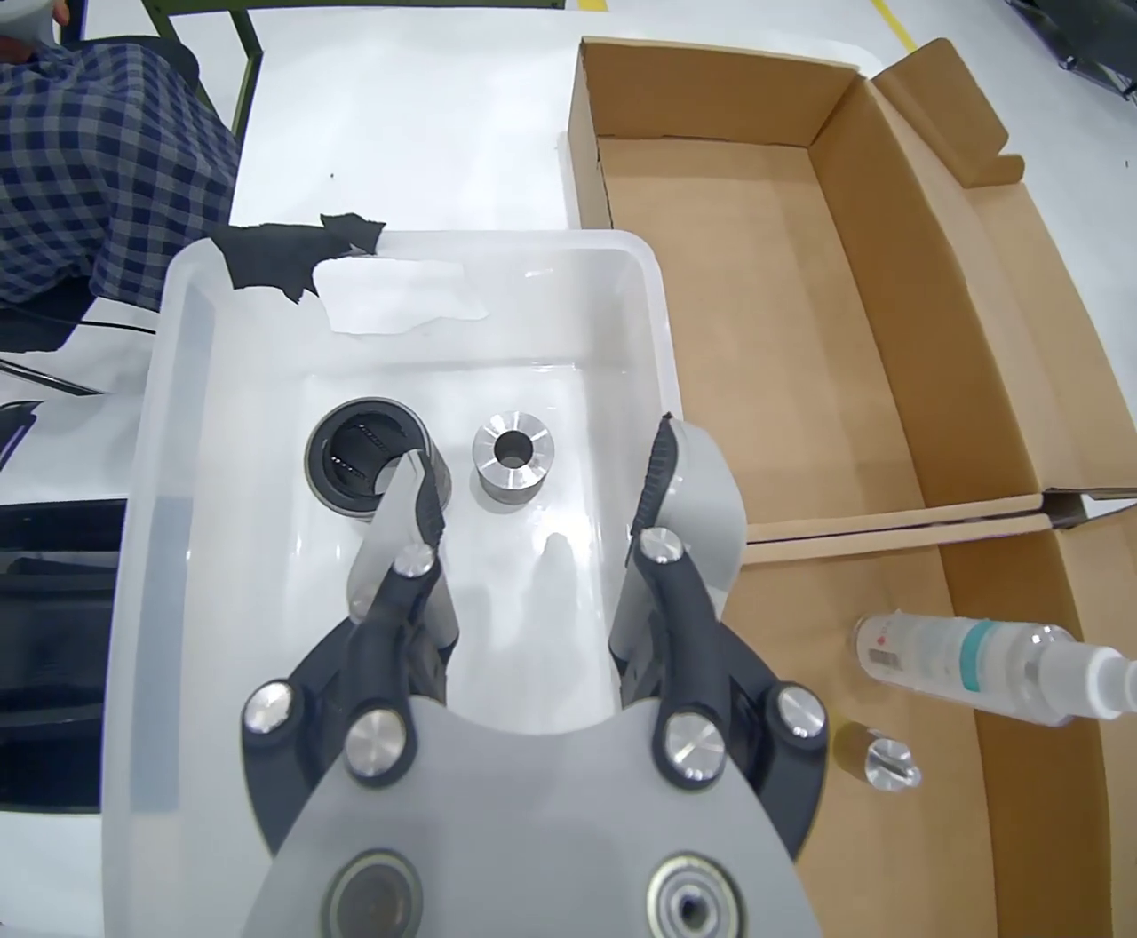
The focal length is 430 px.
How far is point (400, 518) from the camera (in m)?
0.10
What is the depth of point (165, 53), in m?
0.49
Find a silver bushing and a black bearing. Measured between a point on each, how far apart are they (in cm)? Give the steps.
Silver bushing: pixel (512, 457), depth ~ 21.4 cm
Black bearing: pixel (364, 453), depth ~ 20.3 cm
Offset in the image plane ~ 7.0 cm
Depth offset = 21.4 - 20.3 = 1.1 cm
Distance = sqrt(offset in the image plane**2 + depth offset**2) = sqrt(7.0**2 + 1.1**2) = 7.1 cm
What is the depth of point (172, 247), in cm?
32.9
